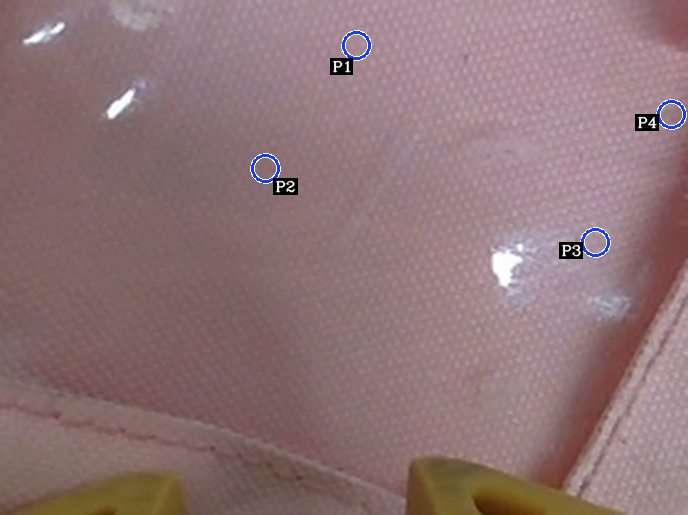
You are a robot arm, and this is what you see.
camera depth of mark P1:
9.2 cm
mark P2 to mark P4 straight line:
4.6 cm
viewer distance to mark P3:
10.6 cm
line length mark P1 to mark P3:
3.5 cm
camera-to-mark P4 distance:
10.6 cm
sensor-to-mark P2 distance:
9.3 cm
